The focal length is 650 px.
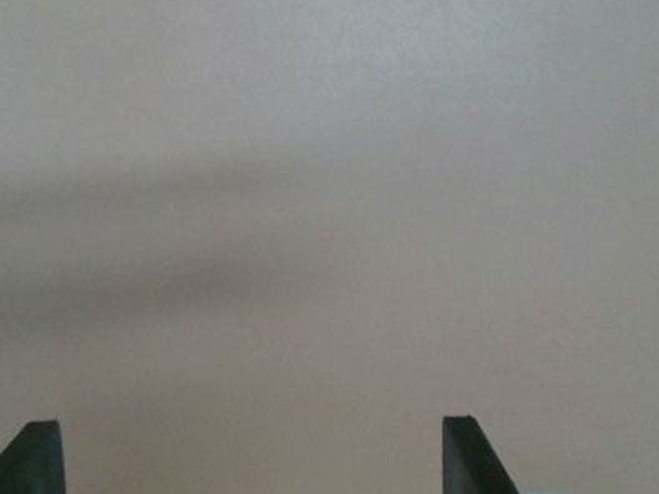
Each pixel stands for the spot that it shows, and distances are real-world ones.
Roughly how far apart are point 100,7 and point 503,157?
0.387 m

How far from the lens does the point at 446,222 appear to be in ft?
1.995

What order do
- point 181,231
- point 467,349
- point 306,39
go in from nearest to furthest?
1. point 306,39
2. point 181,231
3. point 467,349

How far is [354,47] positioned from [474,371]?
1.082 ft

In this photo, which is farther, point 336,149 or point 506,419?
point 506,419

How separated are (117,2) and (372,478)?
20.38 inches

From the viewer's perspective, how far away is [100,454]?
65.4cm

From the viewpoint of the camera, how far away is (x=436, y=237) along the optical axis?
611mm

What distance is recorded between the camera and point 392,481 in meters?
0.672

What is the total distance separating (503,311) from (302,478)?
0.852 feet

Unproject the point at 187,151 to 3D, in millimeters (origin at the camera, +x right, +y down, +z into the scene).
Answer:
(-130, -88, 582)

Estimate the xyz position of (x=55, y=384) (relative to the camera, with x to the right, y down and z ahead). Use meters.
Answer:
(-0.270, 0.135, 0.634)

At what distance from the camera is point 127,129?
1.886ft

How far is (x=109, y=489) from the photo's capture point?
2.180 ft

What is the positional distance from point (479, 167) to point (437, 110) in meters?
0.065

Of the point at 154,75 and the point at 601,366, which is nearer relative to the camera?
the point at 154,75

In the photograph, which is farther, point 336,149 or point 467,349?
point 467,349

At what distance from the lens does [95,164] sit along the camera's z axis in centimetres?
58.2

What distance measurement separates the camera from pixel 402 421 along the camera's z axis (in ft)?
2.153

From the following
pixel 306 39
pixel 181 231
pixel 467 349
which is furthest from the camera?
pixel 467 349

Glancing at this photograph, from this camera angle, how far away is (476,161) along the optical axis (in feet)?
1.950

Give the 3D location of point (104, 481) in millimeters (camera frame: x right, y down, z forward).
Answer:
(-228, 236, 662)

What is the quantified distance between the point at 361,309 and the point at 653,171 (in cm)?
29.9
